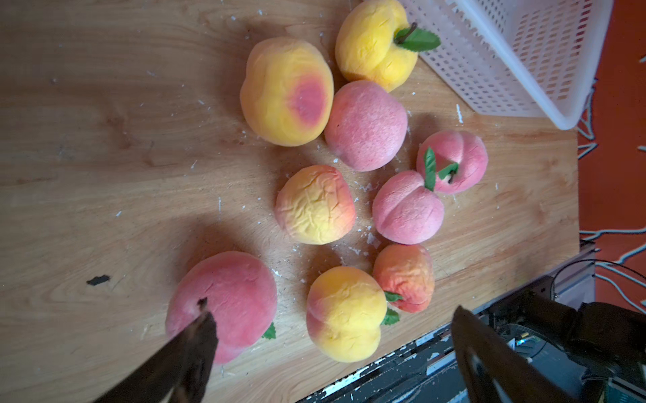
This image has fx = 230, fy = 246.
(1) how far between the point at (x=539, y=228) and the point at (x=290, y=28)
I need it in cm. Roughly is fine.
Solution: 54 cm.
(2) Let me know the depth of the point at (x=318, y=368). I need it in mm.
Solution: 259 mm.
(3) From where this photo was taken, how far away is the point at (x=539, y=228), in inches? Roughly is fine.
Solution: 17 in.
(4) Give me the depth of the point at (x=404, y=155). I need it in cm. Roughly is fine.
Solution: 30 cm.
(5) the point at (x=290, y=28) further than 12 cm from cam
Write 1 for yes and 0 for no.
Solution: 1
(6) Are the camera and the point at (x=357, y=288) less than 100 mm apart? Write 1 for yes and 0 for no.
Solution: 0
